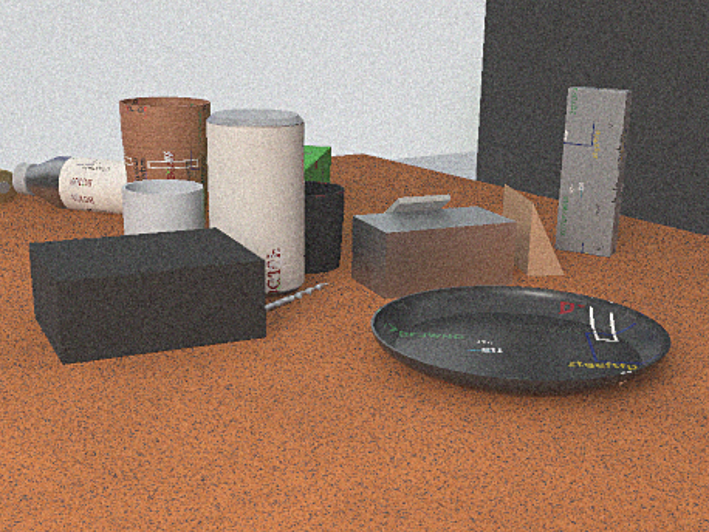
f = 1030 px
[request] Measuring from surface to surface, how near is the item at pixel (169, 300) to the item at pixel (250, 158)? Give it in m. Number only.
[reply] 0.005
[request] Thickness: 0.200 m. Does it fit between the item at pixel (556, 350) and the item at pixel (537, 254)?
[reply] No.
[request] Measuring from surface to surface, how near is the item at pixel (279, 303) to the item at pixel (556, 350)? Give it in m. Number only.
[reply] 0.084
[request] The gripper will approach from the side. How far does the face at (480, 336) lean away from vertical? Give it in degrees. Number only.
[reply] 90
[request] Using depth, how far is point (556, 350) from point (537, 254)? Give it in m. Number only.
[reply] 0.183
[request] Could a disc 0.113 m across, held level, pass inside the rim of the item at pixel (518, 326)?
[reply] Yes.
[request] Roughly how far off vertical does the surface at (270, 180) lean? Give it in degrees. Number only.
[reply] 0
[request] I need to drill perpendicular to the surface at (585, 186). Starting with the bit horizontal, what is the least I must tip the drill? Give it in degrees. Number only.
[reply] 0
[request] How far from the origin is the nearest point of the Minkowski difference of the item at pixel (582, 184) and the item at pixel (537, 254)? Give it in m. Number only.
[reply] 0.018
